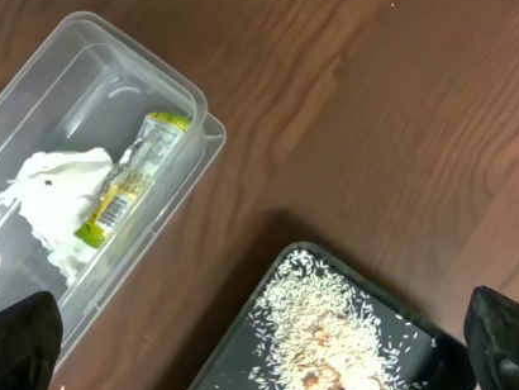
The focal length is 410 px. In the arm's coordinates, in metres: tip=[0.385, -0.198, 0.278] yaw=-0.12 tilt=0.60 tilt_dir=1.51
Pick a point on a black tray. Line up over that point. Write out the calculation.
Black tray: pixel (433, 362)
Spot straight below the gripper: (268, 267)
Error right in the image ≈ 0.147 m
Error up in the image ≈ -0.082 m
Image right, in the arm's axes = (cos(yaw), sin(yaw)) = (cos(-0.12), sin(-0.12)) = (0.993, -0.120)
Image up, in the arm's axes = (-sin(yaw), cos(yaw)) = (0.120, 0.993)
Move = error right * image right + error up * image up = 0.147 * (0.993, -0.120) + (-0.082) * (0.120, 0.993) = (0.136, -0.099) m
Target = tip + move = (0.385, -0.198) + (0.136, -0.099) = (0.521, -0.297) m
Distance to move = sqrt(0.136^2 + (-0.099)^2) = 0.168 m
Lined up to begin with (within 0.02 m)? 0.168 >= 0.02, so no
